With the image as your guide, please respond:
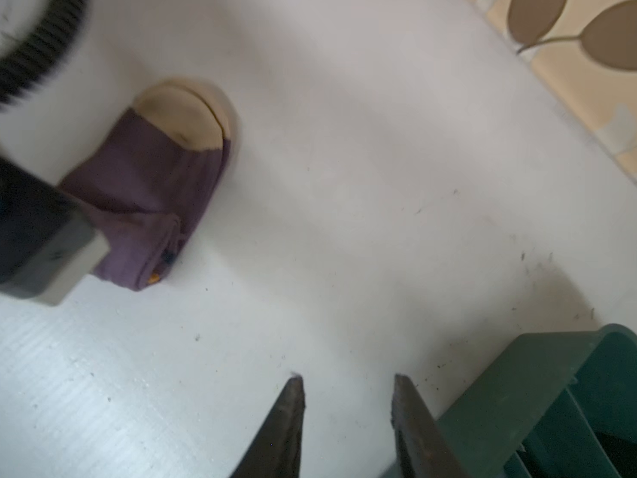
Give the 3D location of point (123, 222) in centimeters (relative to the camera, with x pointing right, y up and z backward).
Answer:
(-13.4, 1.1, -21.6)

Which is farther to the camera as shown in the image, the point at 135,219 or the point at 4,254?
the point at 135,219

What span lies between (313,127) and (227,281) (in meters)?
0.154

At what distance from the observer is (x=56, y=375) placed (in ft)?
0.680

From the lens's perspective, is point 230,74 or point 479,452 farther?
point 230,74

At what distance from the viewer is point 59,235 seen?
0.355 feet

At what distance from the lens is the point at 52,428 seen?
0.201m

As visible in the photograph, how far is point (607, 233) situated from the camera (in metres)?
0.314

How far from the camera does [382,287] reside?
0.833 feet

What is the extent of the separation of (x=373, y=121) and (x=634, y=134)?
1.190 ft

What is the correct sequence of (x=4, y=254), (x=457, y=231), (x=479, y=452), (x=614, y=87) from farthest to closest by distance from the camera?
(x=614, y=87), (x=457, y=231), (x=479, y=452), (x=4, y=254)

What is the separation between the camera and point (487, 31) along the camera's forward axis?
356mm

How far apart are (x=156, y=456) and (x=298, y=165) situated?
22.3 cm

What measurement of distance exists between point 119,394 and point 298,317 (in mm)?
125

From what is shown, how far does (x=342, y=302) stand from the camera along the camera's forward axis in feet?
0.806

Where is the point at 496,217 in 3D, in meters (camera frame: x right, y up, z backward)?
(0.192, 0.022, -0.292)

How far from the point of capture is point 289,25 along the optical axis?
300 millimetres

